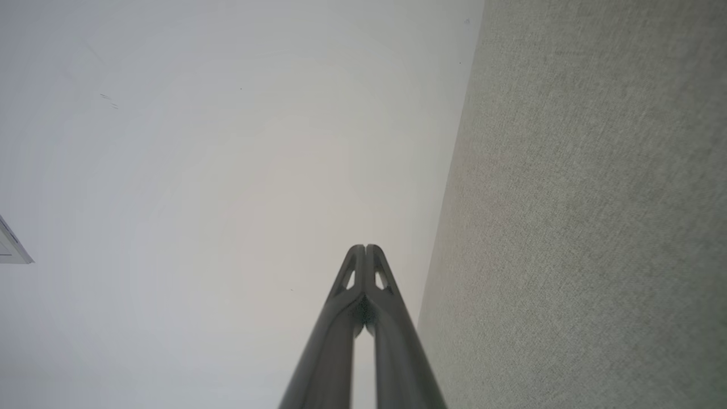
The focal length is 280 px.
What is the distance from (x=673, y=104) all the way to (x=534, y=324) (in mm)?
159

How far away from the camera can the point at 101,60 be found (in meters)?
0.43

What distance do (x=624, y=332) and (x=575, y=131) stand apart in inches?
4.35

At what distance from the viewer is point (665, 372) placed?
0.372ft

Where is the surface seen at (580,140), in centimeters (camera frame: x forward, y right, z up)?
(15.7, 12.6, 3.7)

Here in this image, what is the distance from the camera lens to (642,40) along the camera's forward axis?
0.12 metres

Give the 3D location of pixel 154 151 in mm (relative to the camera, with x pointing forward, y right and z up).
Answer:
(495, -376, 95)

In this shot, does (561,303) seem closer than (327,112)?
Yes

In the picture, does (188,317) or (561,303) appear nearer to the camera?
(561,303)

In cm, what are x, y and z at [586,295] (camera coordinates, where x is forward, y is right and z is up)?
(15.5, 12.8, -5.2)

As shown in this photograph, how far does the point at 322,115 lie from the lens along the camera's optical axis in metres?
0.49

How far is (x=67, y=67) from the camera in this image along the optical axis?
0.42 meters

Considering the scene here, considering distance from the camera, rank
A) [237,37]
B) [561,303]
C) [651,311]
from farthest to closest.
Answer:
[237,37] > [561,303] > [651,311]

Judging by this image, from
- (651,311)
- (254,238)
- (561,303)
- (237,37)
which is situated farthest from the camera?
(254,238)

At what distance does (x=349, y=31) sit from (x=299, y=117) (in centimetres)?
16.3

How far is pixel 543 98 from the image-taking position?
0.19 meters

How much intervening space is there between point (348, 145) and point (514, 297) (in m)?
0.38

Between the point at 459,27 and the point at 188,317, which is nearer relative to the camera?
the point at 459,27

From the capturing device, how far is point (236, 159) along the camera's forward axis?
516 mm

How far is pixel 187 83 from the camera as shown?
17.94 inches

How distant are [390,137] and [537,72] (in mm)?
336

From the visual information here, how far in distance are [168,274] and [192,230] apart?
12.9 centimetres

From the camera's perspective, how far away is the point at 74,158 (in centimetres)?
47.9
